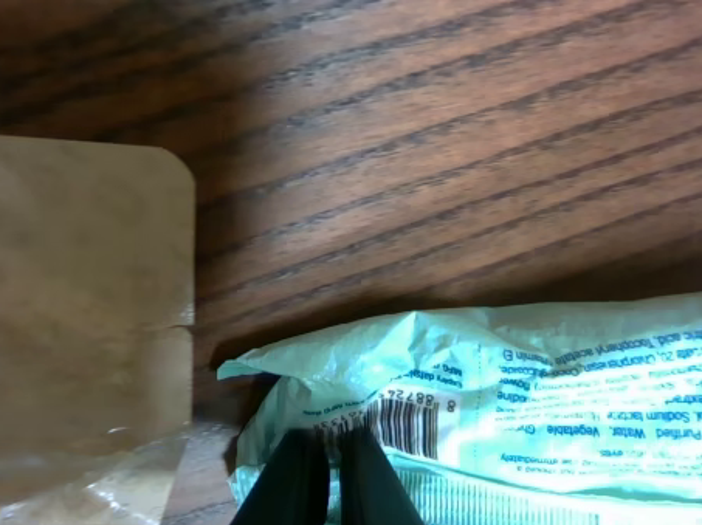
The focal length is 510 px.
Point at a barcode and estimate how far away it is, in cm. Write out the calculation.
Pixel: (402, 423)
Edges: (340, 422), (438, 431)
Size in the image = sqrt((438 - 340)^2 + (431 - 422)^2) = 98 px
Actual size ≈ 1.8 cm
Distance = focal length * actual size / size in the image = 510 * 1.8 / 98 = 9.4 cm
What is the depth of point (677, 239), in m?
0.108
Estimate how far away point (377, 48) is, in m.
0.077
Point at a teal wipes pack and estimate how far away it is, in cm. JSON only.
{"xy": [585, 425], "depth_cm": 9.1}
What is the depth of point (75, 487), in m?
0.080
